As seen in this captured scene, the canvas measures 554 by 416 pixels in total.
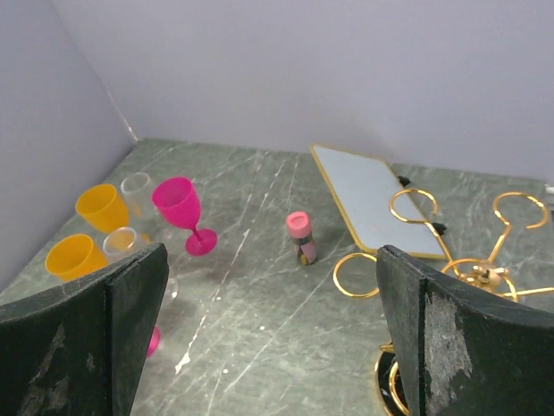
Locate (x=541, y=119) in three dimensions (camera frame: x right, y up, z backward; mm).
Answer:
(498, 167, -643)

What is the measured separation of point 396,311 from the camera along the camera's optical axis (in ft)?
0.396

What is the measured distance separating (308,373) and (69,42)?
0.964m

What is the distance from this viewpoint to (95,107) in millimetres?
1002

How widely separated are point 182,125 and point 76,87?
0.286 meters

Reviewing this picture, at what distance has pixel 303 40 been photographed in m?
0.706

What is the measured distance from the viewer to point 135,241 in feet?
1.972

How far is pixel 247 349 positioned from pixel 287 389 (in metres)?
0.097

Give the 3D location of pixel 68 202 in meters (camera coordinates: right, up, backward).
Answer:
(-0.570, 0.015, -0.965)

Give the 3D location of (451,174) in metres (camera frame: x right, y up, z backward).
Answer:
(0.404, 0.079, -0.799)

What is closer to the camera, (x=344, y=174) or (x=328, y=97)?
(x=344, y=174)

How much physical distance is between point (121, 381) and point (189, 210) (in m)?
0.589

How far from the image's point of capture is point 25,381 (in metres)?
0.068

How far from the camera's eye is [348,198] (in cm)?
64.2

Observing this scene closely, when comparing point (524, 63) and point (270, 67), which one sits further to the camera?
point (270, 67)

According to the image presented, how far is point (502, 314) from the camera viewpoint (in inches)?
2.80

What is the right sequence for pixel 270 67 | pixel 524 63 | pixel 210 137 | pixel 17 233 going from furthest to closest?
pixel 210 137 > pixel 17 233 > pixel 270 67 > pixel 524 63

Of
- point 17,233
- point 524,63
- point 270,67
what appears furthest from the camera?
point 17,233

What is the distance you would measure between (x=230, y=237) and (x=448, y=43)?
571 mm

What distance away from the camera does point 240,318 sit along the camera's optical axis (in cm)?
65.6

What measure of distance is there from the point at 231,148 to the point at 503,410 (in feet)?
3.230

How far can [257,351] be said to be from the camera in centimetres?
61.1
